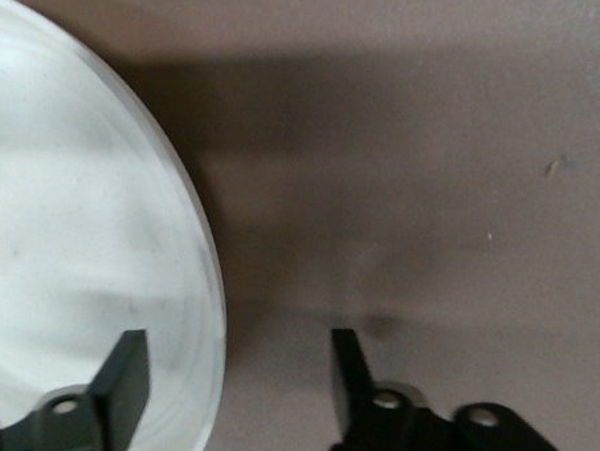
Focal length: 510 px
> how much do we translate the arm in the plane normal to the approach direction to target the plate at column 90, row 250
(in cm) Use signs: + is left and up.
(+5.0, +3.1)
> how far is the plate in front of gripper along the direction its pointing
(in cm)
1.2
